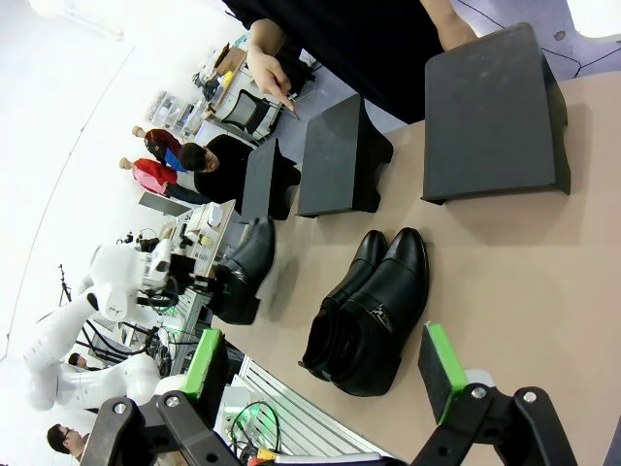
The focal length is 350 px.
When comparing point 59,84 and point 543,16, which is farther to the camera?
point 59,84

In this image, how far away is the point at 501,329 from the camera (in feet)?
1.271

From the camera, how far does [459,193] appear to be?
0.456 m

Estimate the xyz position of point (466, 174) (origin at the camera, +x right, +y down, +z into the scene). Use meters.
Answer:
(0.212, -0.090, 0.446)

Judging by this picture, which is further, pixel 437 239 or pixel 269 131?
pixel 269 131

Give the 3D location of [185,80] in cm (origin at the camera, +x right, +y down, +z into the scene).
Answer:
(-194.5, -247.2, 484.2)

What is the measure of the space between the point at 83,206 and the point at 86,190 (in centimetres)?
21.9

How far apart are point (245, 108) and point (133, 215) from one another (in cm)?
228.7

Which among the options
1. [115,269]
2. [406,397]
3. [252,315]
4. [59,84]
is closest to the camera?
[406,397]

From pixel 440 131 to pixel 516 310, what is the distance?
28.1cm

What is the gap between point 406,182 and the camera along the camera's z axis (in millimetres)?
646

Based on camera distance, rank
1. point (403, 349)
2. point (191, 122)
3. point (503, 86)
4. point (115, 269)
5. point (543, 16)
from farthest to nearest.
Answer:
point (191, 122)
point (543, 16)
point (115, 269)
point (403, 349)
point (503, 86)

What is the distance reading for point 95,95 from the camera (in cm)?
401.1

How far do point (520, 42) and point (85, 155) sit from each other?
5124 mm

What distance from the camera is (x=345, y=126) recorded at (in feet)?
2.315

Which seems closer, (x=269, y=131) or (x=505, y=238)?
(x=505, y=238)

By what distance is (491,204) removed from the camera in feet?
1.531

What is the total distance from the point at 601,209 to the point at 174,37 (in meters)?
5.643

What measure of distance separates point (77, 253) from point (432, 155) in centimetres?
499.3

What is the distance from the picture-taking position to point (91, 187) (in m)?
4.218

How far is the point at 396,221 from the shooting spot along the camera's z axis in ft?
2.070

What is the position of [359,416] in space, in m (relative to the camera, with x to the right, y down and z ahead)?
(0.077, 0.282, 0.514)

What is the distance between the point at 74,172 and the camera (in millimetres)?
4005
